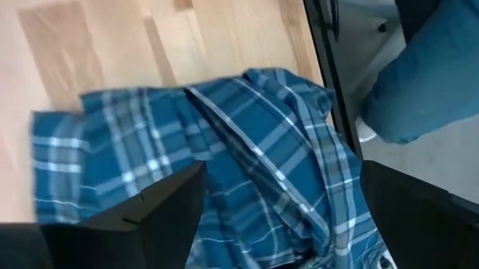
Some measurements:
If the end effector travels 0.057 metres straight along where it's pointed, does it stop short of the plaid shirt at (243,122)?
a. Yes
b. No
=> b
Operator question: how far should I jog the arm left/right and up/down to center on the plaid shirt at (243,122)?
=> Left by 0.018 metres, then up by 0.007 metres
